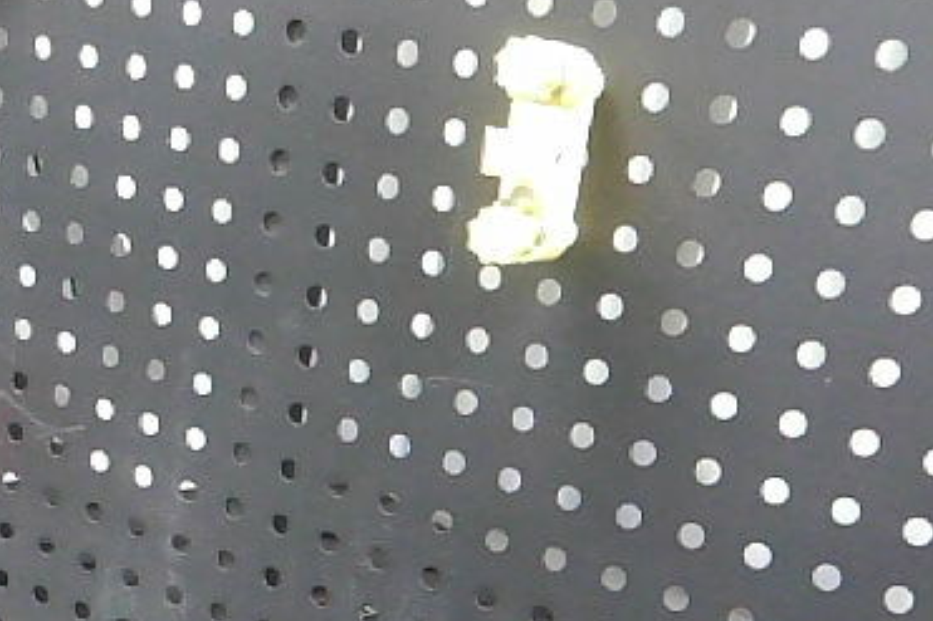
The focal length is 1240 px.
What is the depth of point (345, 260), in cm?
32.5
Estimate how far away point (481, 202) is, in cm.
30.5
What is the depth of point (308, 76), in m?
0.320
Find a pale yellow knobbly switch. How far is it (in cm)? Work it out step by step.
Position in the image: (534, 149)
Edges: (518, 261), (554, 40)
Apparent span = sqrt((554 - 518)^2 + (261 - 40)^2) = 224 px
True span ≈ 5.0 cm
Distance = focal length * true span / apparent span = 1240 * 5.0 / 224 = 27.7 cm
